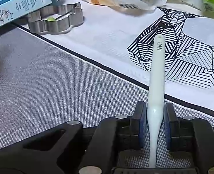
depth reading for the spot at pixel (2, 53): 26 centimeters
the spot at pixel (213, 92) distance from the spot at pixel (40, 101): 15 centimeters
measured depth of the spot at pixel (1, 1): 33 centimeters
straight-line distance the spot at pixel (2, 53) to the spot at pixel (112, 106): 17 centimeters
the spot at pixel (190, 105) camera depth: 17 centimeters
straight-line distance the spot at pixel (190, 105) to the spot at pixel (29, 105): 14 centimeters
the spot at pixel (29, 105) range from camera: 19 centimeters
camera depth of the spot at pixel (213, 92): 17 centimeters
